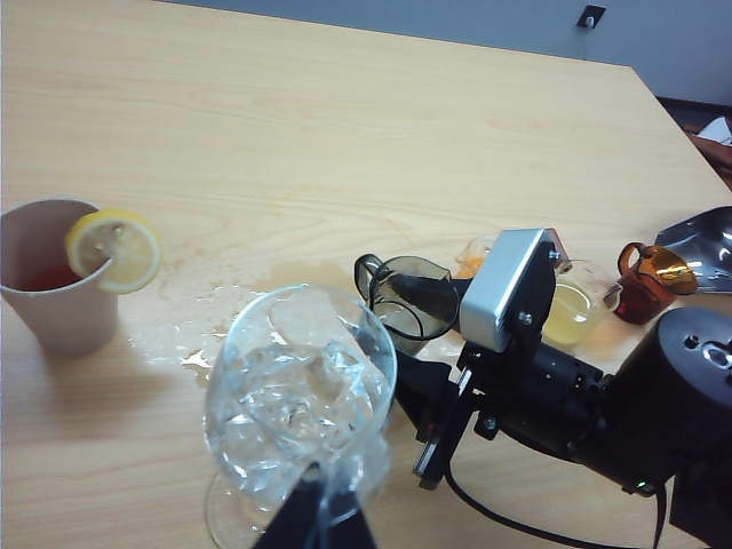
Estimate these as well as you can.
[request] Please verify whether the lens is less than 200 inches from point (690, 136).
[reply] Yes.
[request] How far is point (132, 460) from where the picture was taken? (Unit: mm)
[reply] 335 millimeters.
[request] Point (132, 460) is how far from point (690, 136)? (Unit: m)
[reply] 2.673 meters.
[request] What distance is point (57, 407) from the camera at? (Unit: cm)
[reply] 34.2 centimeters.
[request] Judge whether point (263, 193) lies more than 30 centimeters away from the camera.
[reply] Yes.
